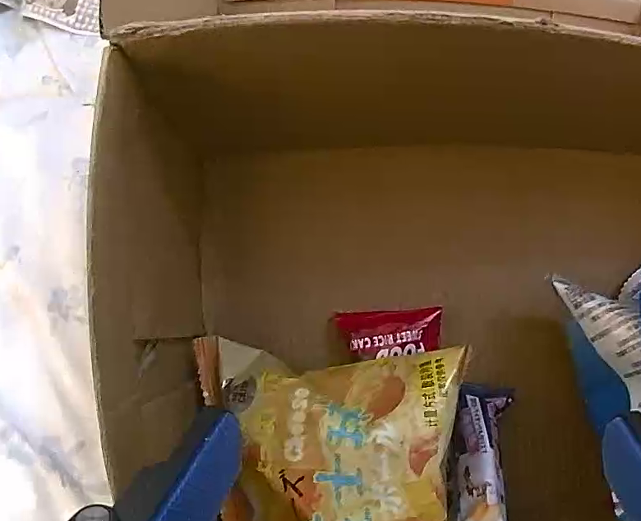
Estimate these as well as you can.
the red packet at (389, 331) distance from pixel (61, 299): 18.8 centimetres
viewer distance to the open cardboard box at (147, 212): 15.3 centimetres
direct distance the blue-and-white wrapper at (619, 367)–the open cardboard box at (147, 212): 17.9 centimetres
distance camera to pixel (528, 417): 20.5 centimetres
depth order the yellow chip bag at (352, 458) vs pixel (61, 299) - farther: Pixel (61, 299)
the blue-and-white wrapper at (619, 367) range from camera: 16.8 centimetres
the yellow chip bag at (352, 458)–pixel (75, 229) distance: 22.4 centimetres
